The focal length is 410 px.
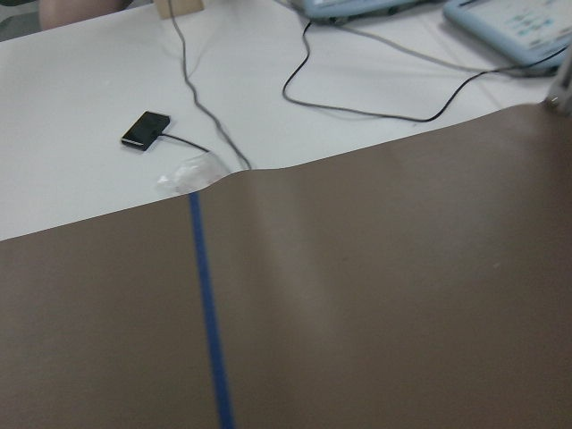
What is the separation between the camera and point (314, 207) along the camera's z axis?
0.395m

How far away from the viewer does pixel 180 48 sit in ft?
2.356

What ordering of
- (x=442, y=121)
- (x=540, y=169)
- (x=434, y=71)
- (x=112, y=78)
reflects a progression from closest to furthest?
(x=540, y=169) < (x=442, y=121) < (x=434, y=71) < (x=112, y=78)

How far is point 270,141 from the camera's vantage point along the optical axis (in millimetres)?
540

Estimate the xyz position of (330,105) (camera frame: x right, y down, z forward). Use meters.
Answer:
(0.062, -0.155, 0.578)

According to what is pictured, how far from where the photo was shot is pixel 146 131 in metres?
0.578

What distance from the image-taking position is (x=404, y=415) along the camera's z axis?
10.63 inches

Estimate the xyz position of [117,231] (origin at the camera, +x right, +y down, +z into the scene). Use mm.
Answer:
(-163, 14, 402)

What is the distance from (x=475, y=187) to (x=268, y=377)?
246 mm

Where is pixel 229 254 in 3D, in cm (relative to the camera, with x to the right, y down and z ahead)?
(-5.0, 3.4, 36.9)

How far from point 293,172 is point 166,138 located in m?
0.233

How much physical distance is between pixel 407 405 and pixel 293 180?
23.2 cm

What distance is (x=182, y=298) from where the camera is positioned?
0.339 m

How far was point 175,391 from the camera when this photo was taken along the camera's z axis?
0.953 feet

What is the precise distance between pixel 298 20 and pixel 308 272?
0.545m

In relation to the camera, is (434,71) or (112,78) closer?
(434,71)

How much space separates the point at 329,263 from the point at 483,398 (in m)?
0.147

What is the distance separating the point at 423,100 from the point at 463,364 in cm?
37.9

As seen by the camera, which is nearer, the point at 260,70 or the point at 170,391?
the point at 170,391

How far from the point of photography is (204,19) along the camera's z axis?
763 mm

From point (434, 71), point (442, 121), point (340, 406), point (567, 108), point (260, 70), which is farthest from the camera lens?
point (260, 70)

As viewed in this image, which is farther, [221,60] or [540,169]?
[221,60]

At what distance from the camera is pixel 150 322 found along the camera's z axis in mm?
330
